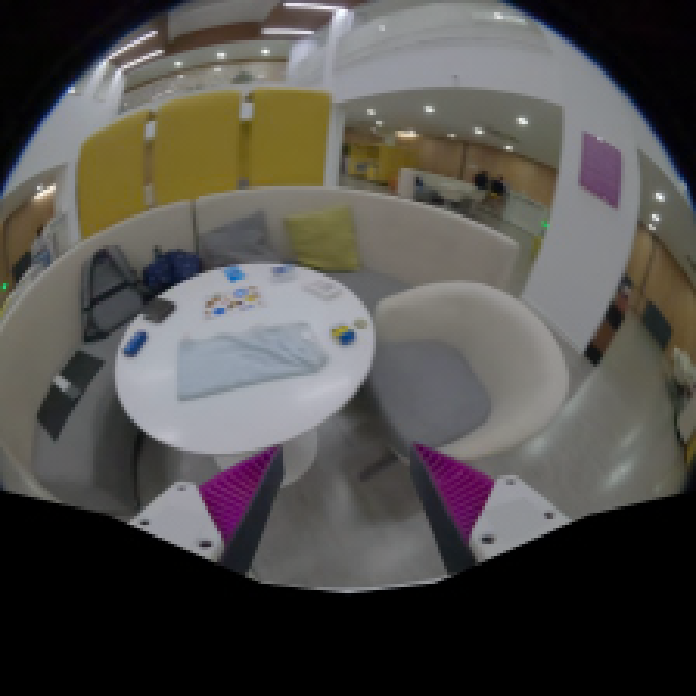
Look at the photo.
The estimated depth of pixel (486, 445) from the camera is 0.7 metres.
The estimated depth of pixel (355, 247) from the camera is 1.6 metres.
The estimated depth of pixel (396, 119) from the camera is 5.7 metres.
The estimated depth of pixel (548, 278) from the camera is 2.3 metres.
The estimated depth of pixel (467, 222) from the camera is 1.2 metres.
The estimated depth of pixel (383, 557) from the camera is 0.9 metres.
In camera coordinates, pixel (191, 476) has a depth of 1.0 metres.
